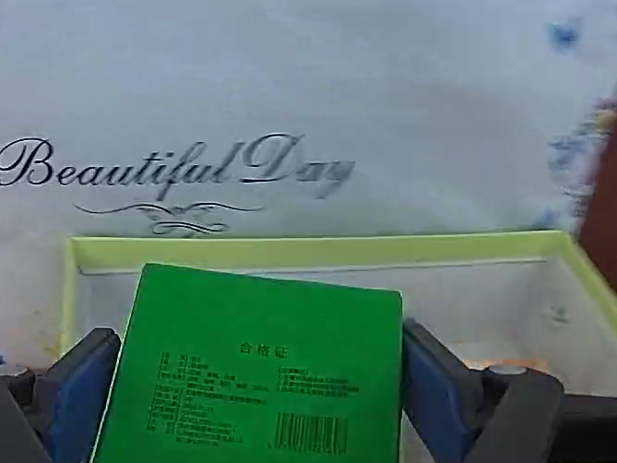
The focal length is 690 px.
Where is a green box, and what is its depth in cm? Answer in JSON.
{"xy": [258, 407], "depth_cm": 12.7}
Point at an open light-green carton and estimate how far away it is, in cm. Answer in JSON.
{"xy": [536, 292], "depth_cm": 38.6}
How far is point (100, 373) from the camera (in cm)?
13.1
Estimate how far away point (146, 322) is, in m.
0.139
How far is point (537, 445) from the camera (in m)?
0.081
